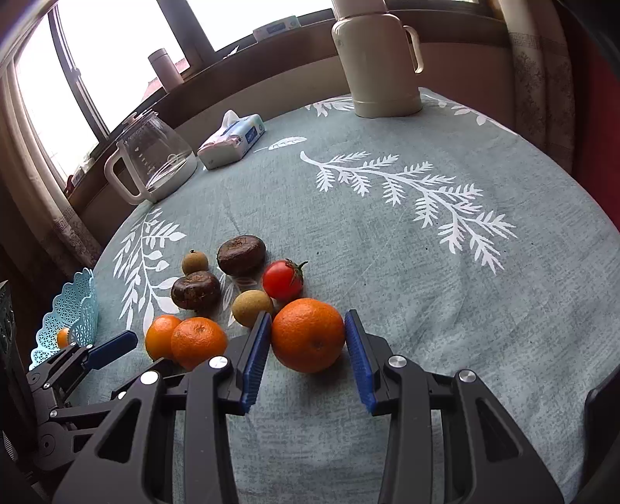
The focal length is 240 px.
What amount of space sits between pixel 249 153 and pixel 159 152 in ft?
0.735

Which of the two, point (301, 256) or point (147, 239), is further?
point (147, 239)

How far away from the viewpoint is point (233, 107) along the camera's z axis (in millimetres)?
565

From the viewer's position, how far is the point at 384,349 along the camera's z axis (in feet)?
0.286

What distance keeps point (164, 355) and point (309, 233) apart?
154 millimetres

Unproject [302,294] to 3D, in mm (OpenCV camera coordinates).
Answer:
(-4, 27, 166)

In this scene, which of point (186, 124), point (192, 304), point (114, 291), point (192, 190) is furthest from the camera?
point (186, 124)

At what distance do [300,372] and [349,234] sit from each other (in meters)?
0.108

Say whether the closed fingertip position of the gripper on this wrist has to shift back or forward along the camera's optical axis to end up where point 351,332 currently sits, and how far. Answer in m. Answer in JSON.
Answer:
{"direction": "back", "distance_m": 0.023}

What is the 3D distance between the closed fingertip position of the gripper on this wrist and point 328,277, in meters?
0.046

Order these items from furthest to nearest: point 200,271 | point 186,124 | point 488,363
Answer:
point 186,124
point 200,271
point 488,363

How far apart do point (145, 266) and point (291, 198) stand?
22.8 centimetres

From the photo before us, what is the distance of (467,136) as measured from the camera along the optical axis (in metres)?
0.220

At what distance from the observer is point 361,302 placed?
0.146 meters

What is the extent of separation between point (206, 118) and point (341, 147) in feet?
1.730

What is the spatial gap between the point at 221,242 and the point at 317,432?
0.667ft

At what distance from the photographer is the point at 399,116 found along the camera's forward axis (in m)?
0.318

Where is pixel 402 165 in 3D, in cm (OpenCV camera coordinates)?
(9.8, -9.3, 22.2)

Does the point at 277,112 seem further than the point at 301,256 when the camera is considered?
Yes

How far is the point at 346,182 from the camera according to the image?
232 millimetres

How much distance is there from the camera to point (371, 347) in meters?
0.088

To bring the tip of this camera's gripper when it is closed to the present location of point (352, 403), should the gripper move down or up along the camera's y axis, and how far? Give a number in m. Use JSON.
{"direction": "down", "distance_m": 0.040}

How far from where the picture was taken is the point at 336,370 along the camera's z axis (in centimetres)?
12.2

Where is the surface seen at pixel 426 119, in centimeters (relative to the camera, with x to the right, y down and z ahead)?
(17.4, -20.1, 27.9)

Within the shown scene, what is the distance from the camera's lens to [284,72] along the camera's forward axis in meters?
0.503

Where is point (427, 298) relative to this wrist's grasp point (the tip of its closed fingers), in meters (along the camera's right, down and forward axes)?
(0.071, -0.011, 0.001)
